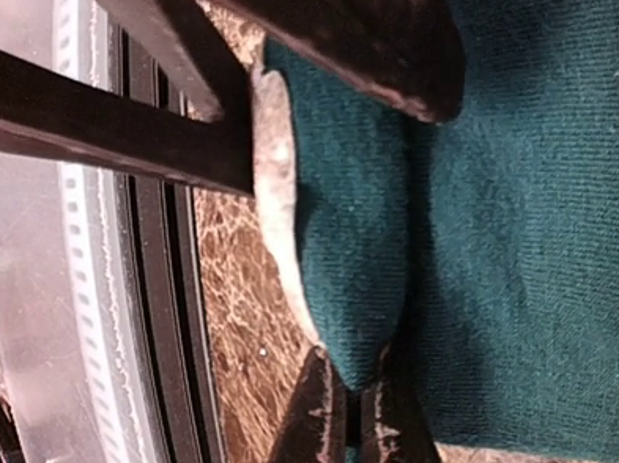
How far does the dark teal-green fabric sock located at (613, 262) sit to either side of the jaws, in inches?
right: 1.4 inches
